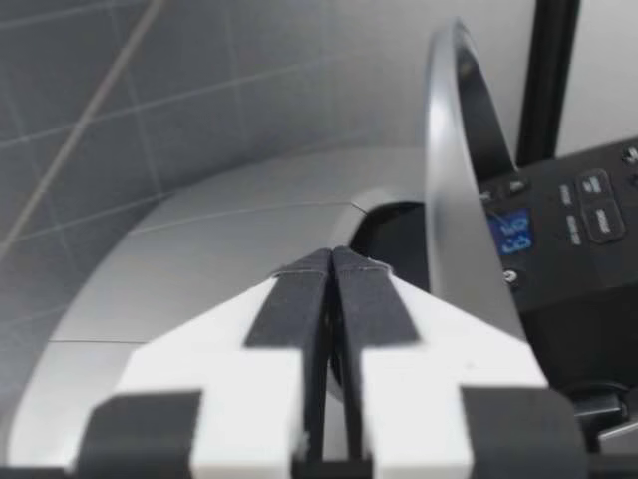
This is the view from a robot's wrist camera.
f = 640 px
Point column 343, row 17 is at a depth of 0.340 meters.
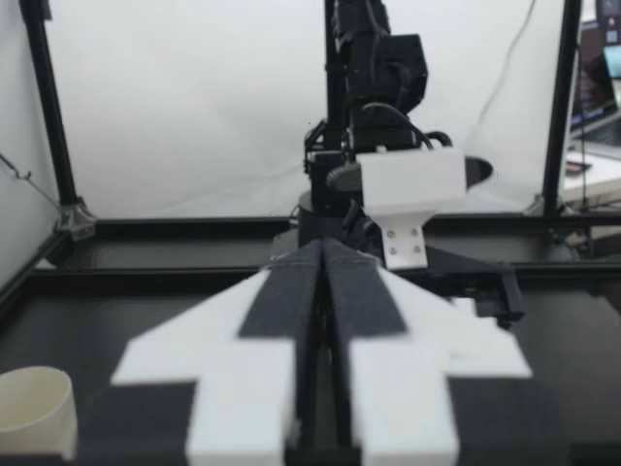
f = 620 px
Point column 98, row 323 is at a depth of 0.674 meters.
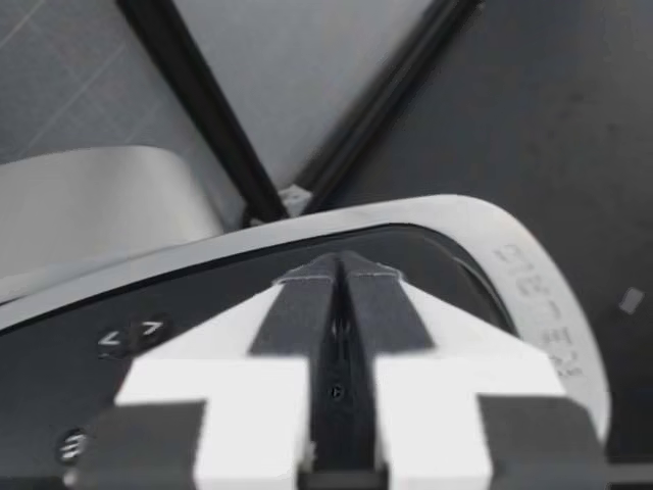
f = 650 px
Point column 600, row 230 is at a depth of 0.471 meters.
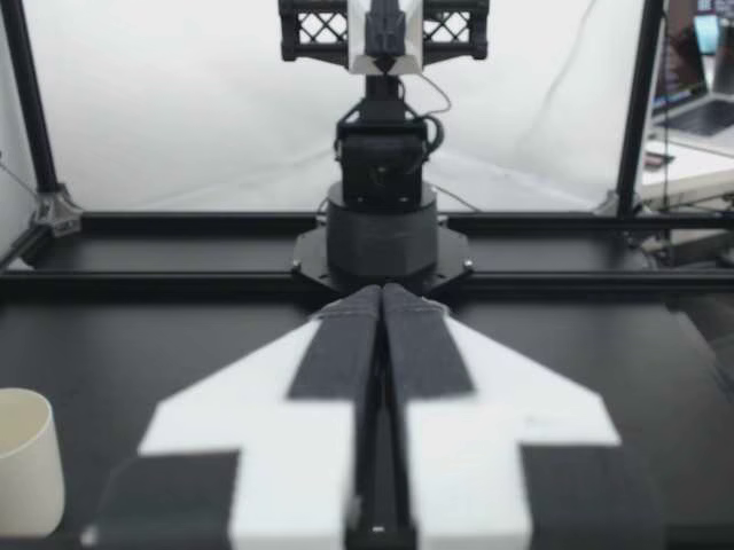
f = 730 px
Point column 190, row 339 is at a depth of 0.666 meters.
